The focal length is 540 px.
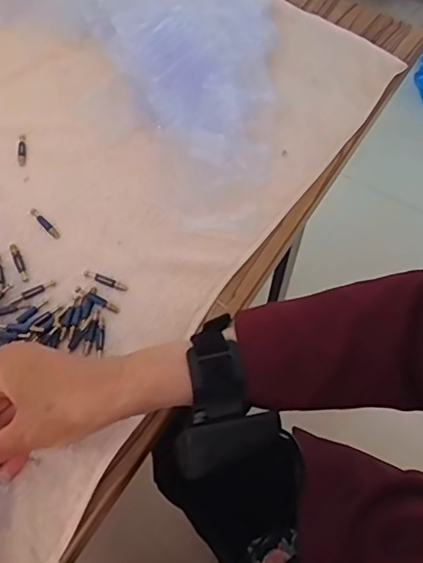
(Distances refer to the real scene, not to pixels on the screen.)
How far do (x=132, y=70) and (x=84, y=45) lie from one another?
0.126m

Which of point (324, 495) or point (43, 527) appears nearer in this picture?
point (43, 527)

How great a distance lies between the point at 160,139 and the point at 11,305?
0.706 ft

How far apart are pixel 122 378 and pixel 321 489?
32.4cm

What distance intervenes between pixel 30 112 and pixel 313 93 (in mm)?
307

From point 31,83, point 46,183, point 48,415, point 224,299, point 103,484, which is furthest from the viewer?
point 31,83

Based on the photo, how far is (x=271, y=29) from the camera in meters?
0.604

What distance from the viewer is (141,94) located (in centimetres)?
54.2

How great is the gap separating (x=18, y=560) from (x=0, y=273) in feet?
0.727

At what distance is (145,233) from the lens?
502 millimetres

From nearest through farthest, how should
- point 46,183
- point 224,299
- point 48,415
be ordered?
point 48,415 < point 224,299 < point 46,183

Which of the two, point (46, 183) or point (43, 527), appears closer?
point (43, 527)

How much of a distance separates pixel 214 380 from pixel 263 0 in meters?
0.487

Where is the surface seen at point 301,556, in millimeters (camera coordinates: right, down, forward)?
(87, 261, 537)

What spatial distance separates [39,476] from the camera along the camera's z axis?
1.315 ft

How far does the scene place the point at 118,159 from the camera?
54.5 cm

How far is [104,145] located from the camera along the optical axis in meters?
0.556

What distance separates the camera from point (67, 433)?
1.176 feet

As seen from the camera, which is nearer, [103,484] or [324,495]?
[103,484]

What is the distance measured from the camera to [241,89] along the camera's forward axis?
0.552 meters

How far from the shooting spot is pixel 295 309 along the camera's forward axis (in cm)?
38.1

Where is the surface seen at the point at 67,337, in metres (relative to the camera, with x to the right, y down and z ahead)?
(-0.115, 0.044, 0.447)

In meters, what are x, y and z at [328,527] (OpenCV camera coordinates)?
(0.116, 0.240, 0.547)
